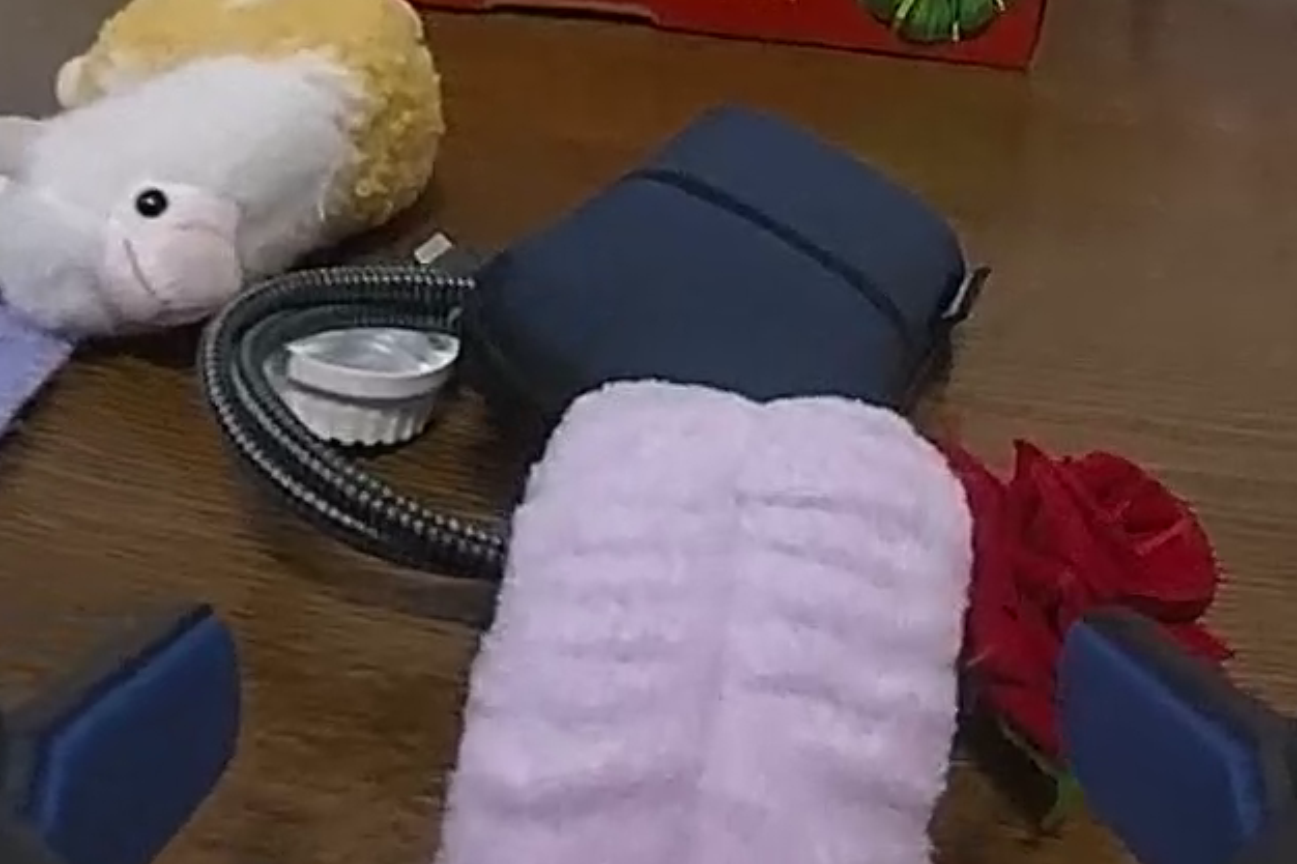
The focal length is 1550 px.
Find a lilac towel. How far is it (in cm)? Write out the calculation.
Location: (705, 757)
Endpoints: (472, 678), (938, 790)
Size in pixels = sqrt((938 - 472)^2 + (790 - 678)^2) = 479 px
Real size: about 5.2 cm
Distance from the camera = focal length * real size / size in pixels = 1550 * 5.2 / 479 = 16.8 cm
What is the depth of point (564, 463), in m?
0.188
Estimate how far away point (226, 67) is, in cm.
32.8
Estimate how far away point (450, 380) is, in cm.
30.8
